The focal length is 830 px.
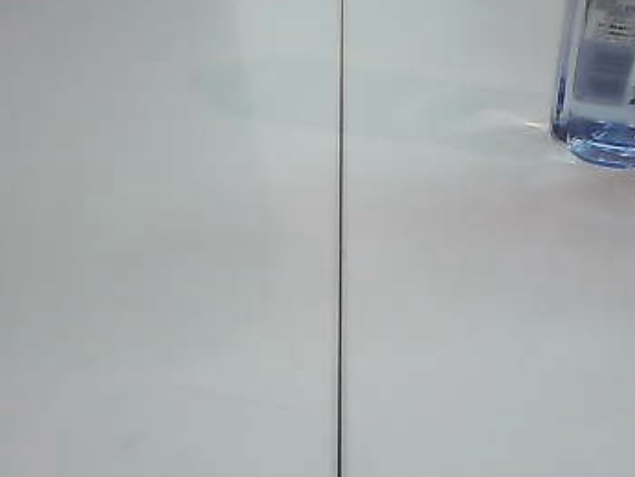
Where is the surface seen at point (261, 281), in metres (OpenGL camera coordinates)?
(-0.021, -0.016, -0.317)

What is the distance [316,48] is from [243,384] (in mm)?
260

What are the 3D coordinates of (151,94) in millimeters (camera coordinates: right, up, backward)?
(-86, 75, -442)

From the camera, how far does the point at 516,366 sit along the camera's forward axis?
27.5 centimetres

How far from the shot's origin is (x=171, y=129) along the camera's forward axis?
41.3cm

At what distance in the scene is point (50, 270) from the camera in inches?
12.91

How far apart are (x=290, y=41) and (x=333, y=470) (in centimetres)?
30.5

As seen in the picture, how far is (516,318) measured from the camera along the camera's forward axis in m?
0.29

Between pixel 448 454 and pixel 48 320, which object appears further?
pixel 48 320

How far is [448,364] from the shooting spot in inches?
10.93

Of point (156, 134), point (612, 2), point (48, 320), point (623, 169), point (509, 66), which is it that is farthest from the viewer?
point (509, 66)

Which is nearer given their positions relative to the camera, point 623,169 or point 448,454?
point 448,454

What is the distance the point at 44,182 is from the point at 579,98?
9.45 inches

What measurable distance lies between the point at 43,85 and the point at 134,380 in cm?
23.5

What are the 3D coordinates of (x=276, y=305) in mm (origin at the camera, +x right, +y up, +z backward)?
(-15, -25, -306)

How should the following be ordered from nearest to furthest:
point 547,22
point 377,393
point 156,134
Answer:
point 377,393 → point 156,134 → point 547,22

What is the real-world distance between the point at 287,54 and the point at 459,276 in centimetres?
21.3

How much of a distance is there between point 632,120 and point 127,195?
0.725 ft

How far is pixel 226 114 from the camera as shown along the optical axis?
16.64 inches

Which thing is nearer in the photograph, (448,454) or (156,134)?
(448,454)

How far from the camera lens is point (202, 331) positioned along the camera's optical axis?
29.7 centimetres

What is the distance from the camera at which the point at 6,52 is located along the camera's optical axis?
48.9 cm

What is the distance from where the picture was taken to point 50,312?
0.31 metres
